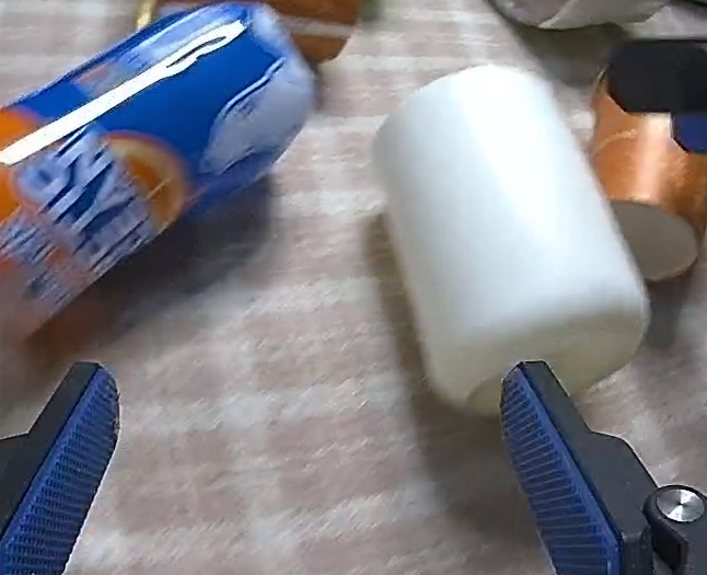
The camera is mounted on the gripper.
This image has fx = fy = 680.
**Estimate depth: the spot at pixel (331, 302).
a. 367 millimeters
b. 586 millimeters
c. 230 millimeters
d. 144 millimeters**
c

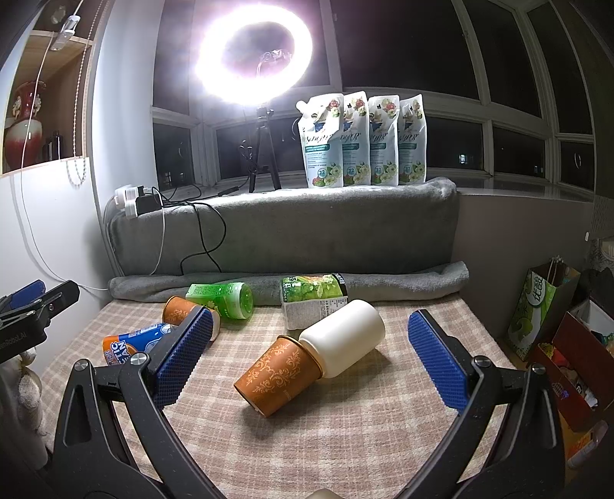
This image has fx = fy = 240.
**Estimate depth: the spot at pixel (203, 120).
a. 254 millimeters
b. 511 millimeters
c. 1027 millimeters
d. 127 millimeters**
c

